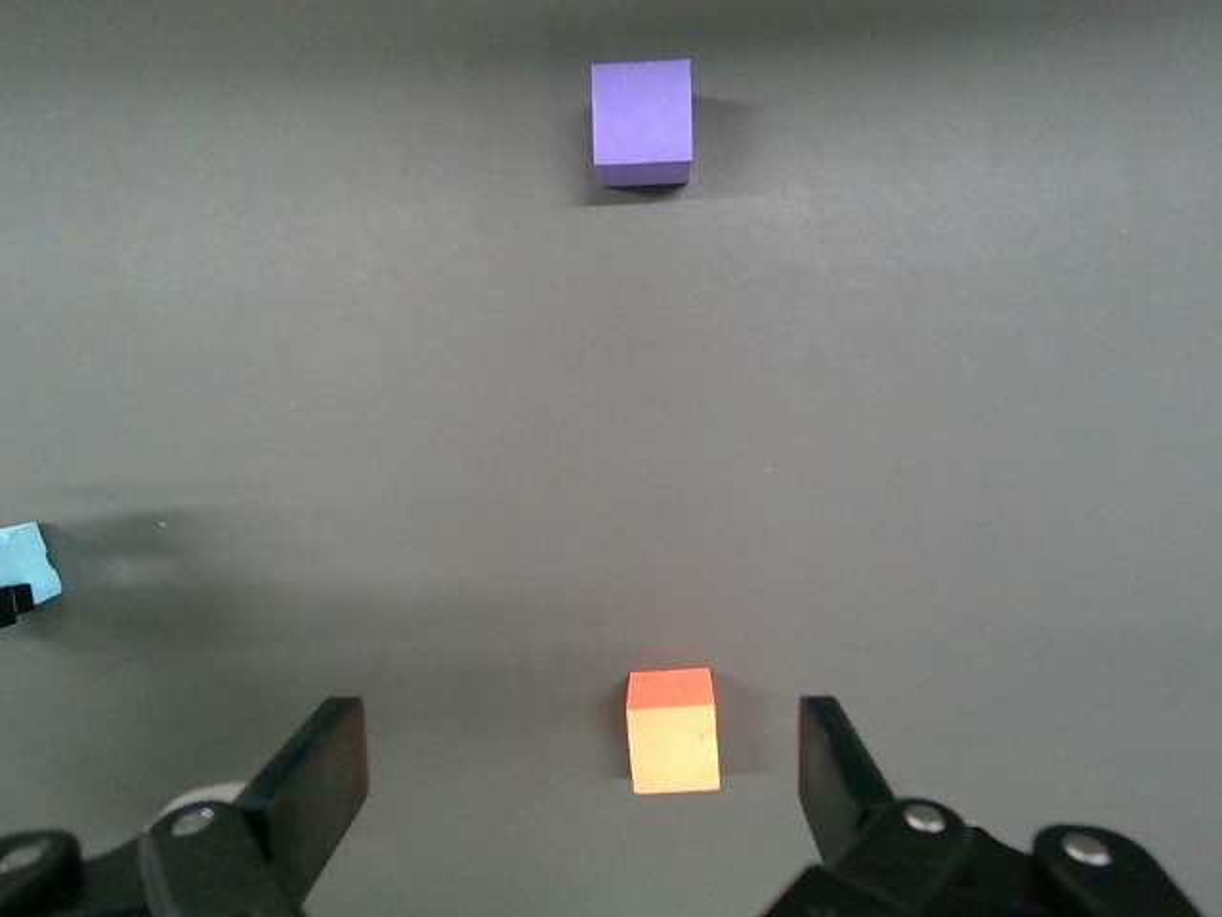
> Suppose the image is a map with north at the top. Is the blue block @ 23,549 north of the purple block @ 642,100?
no
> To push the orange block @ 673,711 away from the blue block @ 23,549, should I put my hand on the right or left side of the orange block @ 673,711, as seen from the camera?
left
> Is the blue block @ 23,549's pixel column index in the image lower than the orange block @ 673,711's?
yes
